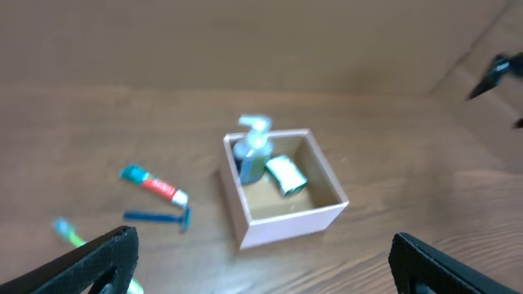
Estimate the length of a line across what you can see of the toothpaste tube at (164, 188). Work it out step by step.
Actual size ≈ 14.3 cm
Endpoints: (124, 168), (187, 200)
Apparent size = sqrt((187 - 124)^2 + (200 - 168)^2) = 71 px
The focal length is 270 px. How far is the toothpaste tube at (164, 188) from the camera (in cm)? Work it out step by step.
Depth = focal length * actual size / apparent size = 270 * 14.3 / 71 = 54.4 cm
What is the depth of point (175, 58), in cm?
67.1
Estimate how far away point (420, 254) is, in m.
0.08
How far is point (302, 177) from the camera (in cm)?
58.7
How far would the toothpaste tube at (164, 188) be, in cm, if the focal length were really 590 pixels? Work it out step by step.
Depth = focal length * actual size / apparent size = 590 * 14.3 / 71 = 118.8 cm
